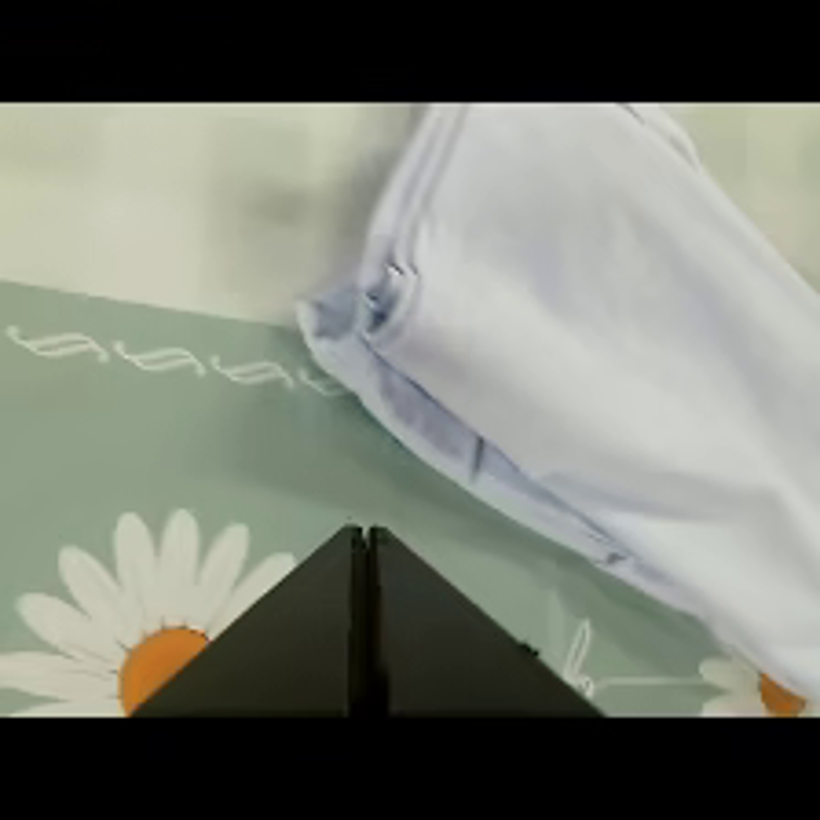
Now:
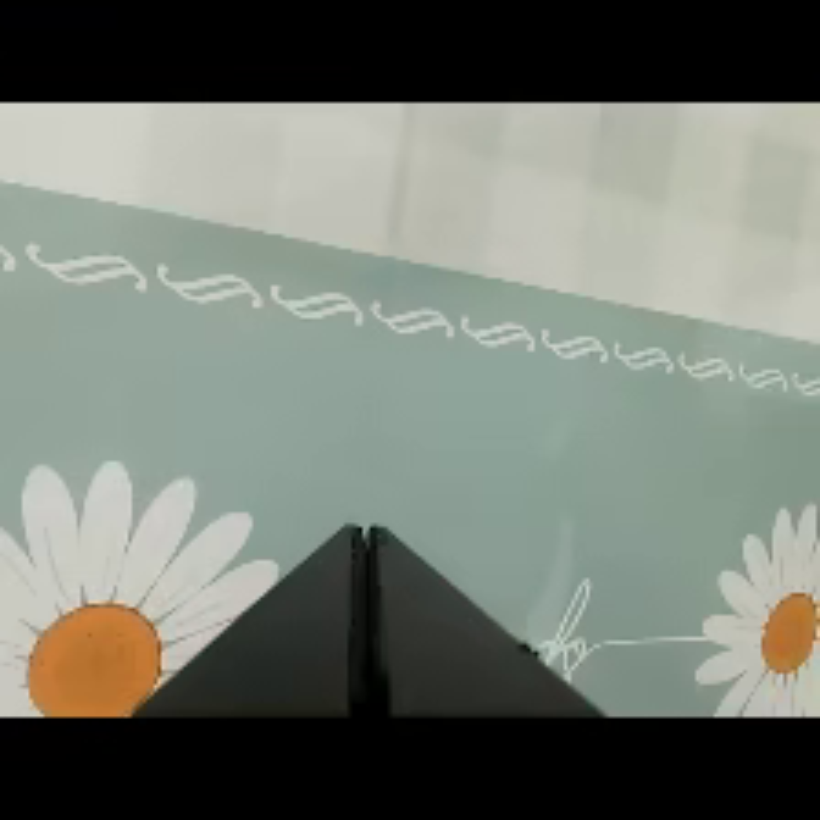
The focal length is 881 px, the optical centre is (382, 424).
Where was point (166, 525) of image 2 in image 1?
[225, 562]
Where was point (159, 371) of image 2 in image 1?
[216, 437]
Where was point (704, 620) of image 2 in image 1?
[700, 663]
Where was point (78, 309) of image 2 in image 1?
[154, 389]
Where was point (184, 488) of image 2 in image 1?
[239, 532]
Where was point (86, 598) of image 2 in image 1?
[162, 622]
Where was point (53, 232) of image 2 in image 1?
[135, 332]
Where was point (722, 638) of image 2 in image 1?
[720, 681]
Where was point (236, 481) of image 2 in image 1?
[280, 527]
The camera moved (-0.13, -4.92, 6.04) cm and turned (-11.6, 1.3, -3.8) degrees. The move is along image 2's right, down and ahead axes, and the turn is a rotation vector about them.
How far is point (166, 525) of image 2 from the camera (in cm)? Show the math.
Same point in image 1: (225, 562)
Lens distortion: small
Corrected for the turn = (225, 562) rotated by (11.6, -1.3, 3.8) degrees = (203, 372)
Shift in y = 372 - 525 = -153 px
Pixels from centre = 372 - 424 = -52 px
Depth = (focal length × move down - pixels from centre × move ahead) / shift = (881 × (-4.92) - (-52) × 6.04) / (-153) = (-4334.52 - (-314.08)) / (-153) = -4020.44 / (-153) = 26.3 cm
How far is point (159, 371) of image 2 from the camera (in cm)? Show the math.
Same point in image 1: (216, 437)
Lens distortion: small
Corrected for the turn = (216, 437) rotated by (11.6, -1.3, 3.8) degrees = (197, 244)
Shift in y = 244 - 371 = -127 px
Pixels from centre = 244 - 424 = -180 px
Depth = (focal length × move down - pixels from centre × move ahead) / shift = (881 × (-4.92) - (-180) × 6.04) / (-127) = (-4334.52 - (-1087.2)) / (-127) = -3247.32 / (-127) = 25.6 cm
